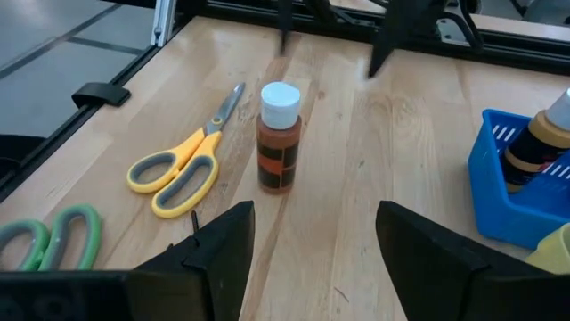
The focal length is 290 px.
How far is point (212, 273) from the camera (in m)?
0.063
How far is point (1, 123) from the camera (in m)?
1.458
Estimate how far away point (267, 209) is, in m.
0.250
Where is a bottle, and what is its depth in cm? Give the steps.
Pixel: (280, 123)
Endpoints: (256, 137), (299, 137)
Size in pixels = 299 - 256 = 43 px
Physical size: about 3.2 cm
Depth = focal length * physical size / size in pixels = 290 * 3.2 / 43 = 21.6 cm
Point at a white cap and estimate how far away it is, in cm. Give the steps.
Pixel: (280, 94)
Endpoints: (280, 82), (280, 128)
Size in pixels = 128 - 82 = 46 px
Physical size: about 3.2 cm
Depth = focal length * physical size / size in pixels = 290 * 3.2 / 46 = 20.2 cm
